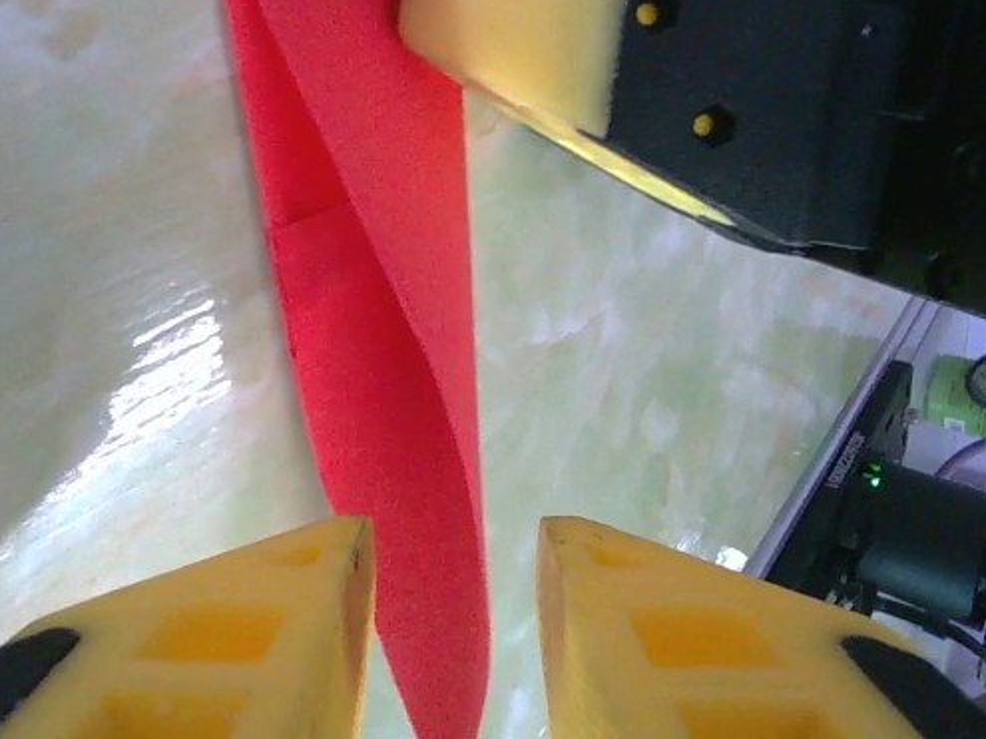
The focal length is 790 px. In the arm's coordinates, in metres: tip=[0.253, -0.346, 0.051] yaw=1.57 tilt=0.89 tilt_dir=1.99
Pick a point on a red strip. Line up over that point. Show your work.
Red strip: at (367, 182)
Where the gripper would land: (262, 417)
Error right in the picture ≈ 0.017 m
Error up in the picture ≈ 0.036 m
Picture right, in the arm's axes = (cos(yaw), sin(yaw)) = (cos(1.57), sin(1.57)) = (0.001, 1.000)
Picture up, in the arm's axes = (-sin(yaw), cos(yaw)) = (-1.000, 0.001)
Move = error right * picture right + error up * picture up = 0.017 * (0.001, 1.000) + 0.036 * (-1.000, 0.001) = (-0.036, 0.017) m
Goal = tip + move = (0.253, -0.346) + (-0.036, 0.017) = (0.217, -0.329) m
Distance to move = sqrt((-0.036)^2 + 0.017^2) = 0.040 m
Already lined up (within 0.02 m)? 0.040 >= 0.02, so no
